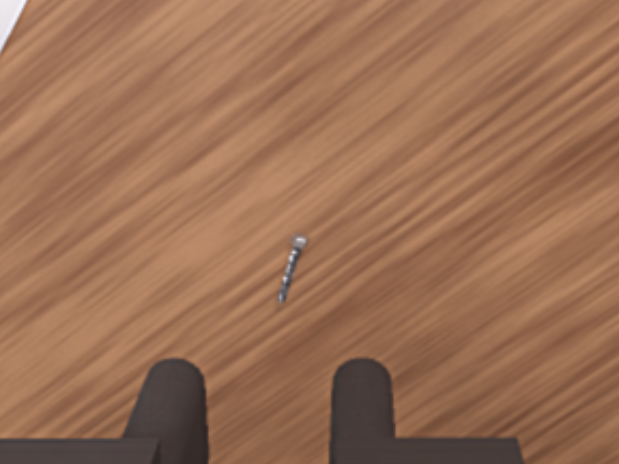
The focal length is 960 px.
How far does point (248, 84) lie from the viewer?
27.9 cm

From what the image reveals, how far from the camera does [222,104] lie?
281 millimetres

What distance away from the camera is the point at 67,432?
12.84 inches

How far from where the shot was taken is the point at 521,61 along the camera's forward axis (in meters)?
0.275

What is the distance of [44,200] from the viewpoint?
29.4cm

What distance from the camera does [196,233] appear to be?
0.297 m
